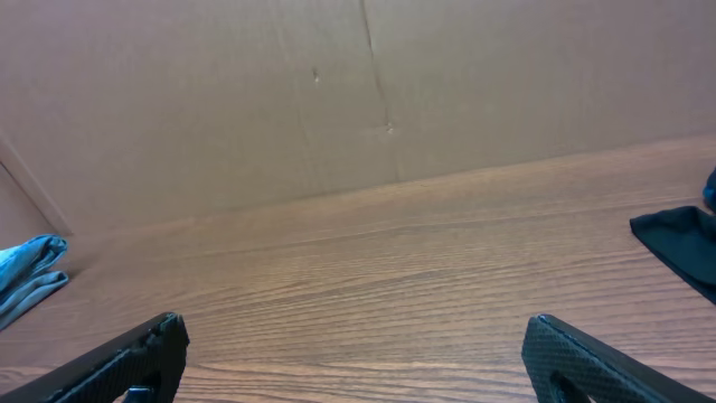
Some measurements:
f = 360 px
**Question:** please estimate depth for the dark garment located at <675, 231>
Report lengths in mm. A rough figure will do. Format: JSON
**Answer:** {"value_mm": 347}

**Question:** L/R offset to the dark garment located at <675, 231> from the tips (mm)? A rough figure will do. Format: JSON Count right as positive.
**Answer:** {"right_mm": 308}

